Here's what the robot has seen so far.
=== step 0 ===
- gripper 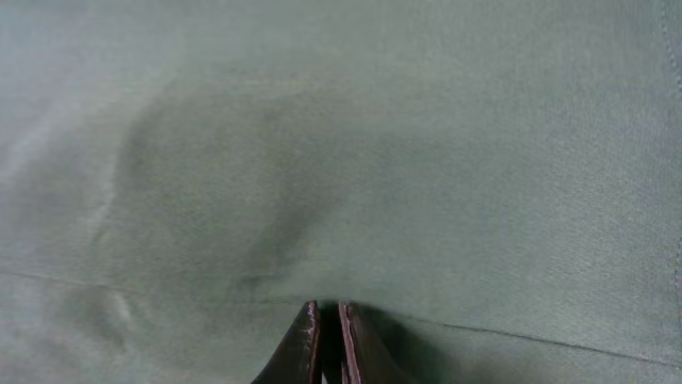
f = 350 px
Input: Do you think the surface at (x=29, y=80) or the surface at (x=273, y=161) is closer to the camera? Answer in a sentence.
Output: The surface at (x=29, y=80) and the surface at (x=273, y=161) differ in depth, and the closer of them is the surface at (x=273, y=161).
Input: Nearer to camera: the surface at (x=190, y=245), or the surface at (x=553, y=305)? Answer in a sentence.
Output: Depth-wise, of the surface at (x=190, y=245) and the surface at (x=553, y=305), the nearer is the surface at (x=553, y=305).
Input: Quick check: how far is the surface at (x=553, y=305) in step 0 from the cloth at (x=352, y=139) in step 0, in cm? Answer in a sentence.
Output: The cloth at (x=352, y=139) in step 0 lies at a distance from the surface at (x=553, y=305) in step 0 of about 7.2 cm.
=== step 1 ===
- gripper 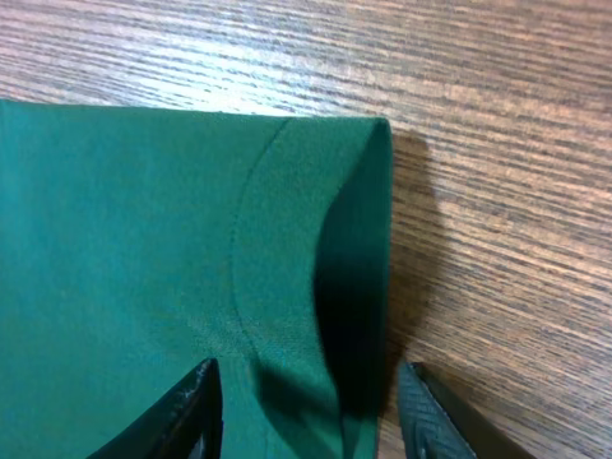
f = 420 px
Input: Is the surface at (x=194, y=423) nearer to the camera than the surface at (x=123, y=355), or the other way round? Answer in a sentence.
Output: Comparing the surface at (x=123, y=355) with the surface at (x=194, y=423), the nearer to the camera is the surface at (x=194, y=423).
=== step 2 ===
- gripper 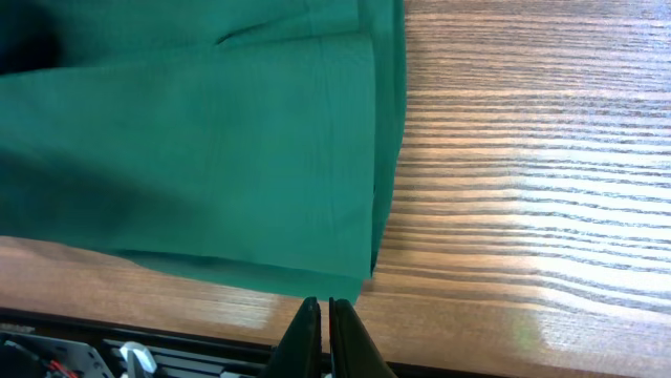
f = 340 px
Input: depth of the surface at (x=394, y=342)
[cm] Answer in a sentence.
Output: In camera coordinates, the surface at (x=394, y=342) has a depth of 28.0 cm.
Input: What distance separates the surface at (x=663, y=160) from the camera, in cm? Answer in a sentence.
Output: The image puts the surface at (x=663, y=160) at a depth of 16.9 cm.
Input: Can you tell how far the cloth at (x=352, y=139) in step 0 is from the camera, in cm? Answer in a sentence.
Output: The distance from the camera to the cloth at (x=352, y=139) in step 0 comes out to 10.8 cm.
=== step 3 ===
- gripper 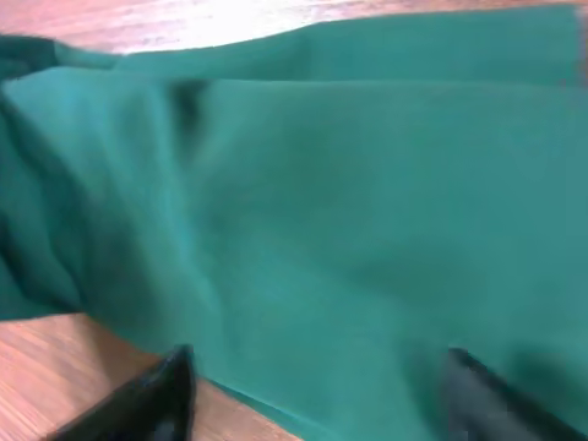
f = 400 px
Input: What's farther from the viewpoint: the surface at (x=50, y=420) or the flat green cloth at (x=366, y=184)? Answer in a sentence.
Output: Depth comparison of the surface at (x=50, y=420) and the flat green cloth at (x=366, y=184): the farther is the surface at (x=50, y=420).
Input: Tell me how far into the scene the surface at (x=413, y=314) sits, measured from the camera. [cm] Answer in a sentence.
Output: The z-distance from the camera to the surface at (x=413, y=314) is 14.2 cm.
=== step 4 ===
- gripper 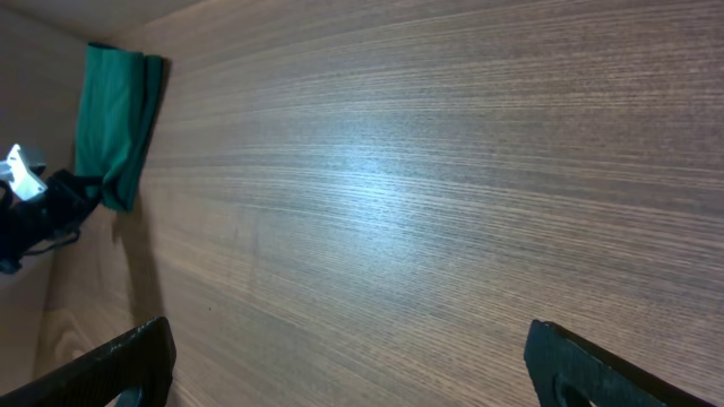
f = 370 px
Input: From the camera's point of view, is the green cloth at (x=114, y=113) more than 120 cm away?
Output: Nope.
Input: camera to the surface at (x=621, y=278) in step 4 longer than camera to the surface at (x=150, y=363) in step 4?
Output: Yep.
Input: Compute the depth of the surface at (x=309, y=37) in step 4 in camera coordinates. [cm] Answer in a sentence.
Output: The estimated depth of the surface at (x=309, y=37) in step 4 from the camera is 38.3 cm.
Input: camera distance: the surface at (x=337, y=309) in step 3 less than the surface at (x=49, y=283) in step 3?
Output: Yep.
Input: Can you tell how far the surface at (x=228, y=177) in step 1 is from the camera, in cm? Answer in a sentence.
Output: Along the camera's viewing axis, the surface at (x=228, y=177) in step 1 is 11.6 cm out.
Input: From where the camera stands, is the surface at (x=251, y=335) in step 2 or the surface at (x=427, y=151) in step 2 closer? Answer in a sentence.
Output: Of the two, the surface at (x=251, y=335) in step 2 and the surface at (x=427, y=151) in step 2, the one nearest the camera is the surface at (x=427, y=151) in step 2.
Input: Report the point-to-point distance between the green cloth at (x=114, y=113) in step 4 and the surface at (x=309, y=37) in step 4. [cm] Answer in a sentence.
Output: The vector from the green cloth at (x=114, y=113) in step 4 to the surface at (x=309, y=37) in step 4 has a length of 36.9 cm.
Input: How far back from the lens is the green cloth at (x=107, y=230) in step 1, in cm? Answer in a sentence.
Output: Seen from the camera, the green cloth at (x=107, y=230) in step 1 lies at a depth of 13.3 cm.
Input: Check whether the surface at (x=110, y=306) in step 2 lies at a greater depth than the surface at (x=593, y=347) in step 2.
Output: Yep.
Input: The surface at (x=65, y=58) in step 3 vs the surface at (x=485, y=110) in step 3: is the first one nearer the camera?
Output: Nope.
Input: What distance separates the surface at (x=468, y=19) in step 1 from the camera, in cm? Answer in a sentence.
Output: The distance between the lens and the surface at (x=468, y=19) in step 1 is 9.6 cm.
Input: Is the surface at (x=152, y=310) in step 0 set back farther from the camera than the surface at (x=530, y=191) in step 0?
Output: Yep.
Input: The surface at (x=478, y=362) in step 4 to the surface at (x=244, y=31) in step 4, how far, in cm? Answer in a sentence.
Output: Going straight from the surface at (x=478, y=362) in step 4 to the surface at (x=244, y=31) in step 4 covers 44.4 cm.
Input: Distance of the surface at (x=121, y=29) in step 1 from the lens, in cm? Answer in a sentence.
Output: Looking through the camera, the surface at (x=121, y=29) in step 1 is about 14.0 cm away.
